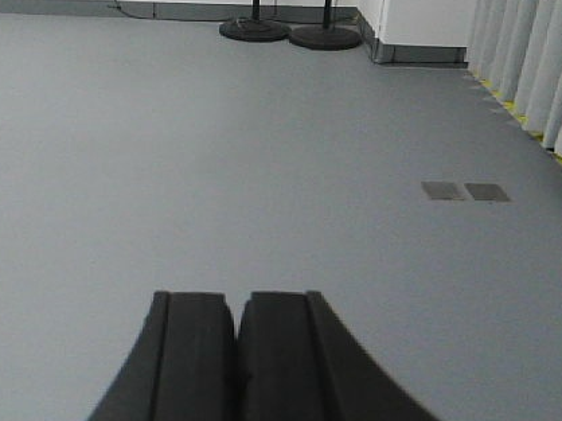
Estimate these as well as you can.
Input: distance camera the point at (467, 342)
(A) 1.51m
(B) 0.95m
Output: (A)
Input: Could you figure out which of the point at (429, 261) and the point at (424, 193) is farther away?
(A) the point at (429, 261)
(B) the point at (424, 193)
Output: (B)
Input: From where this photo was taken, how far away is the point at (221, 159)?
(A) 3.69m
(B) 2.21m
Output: (B)
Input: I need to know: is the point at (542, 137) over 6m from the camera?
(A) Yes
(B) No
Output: (B)
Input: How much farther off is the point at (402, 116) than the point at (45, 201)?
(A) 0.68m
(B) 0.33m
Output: (A)
